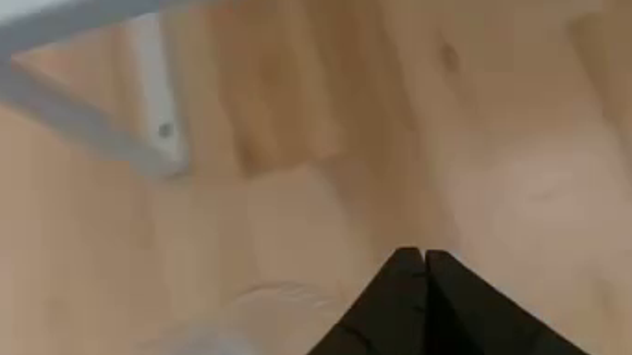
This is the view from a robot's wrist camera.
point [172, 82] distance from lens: 27.9 centimetres
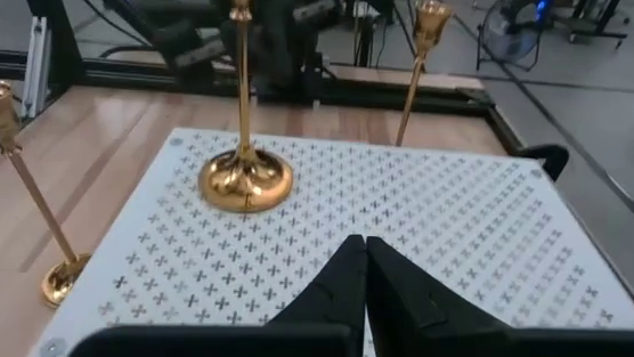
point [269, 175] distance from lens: 26.0 centimetres
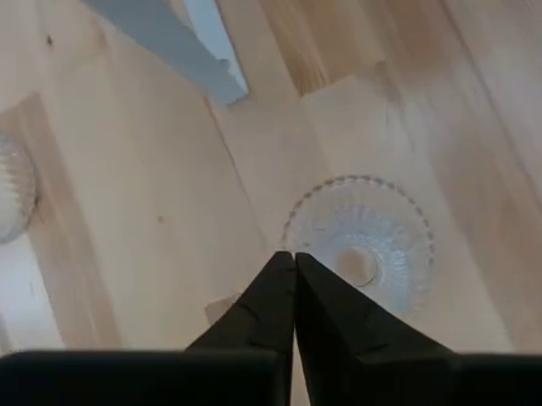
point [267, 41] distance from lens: 20.2 centimetres
